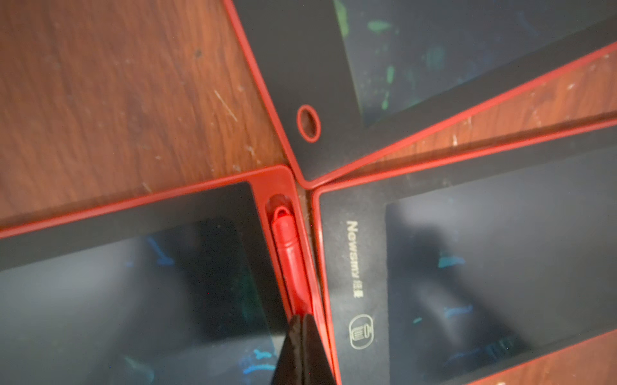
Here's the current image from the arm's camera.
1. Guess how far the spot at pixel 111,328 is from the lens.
Estimated at 8.4 centimeters.
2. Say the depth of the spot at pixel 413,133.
Roughly 8.0 centimeters.
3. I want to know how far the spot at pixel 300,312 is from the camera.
About 8.8 centimeters from the camera.
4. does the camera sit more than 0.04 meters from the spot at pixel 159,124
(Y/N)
Y
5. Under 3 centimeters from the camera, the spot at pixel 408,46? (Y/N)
N
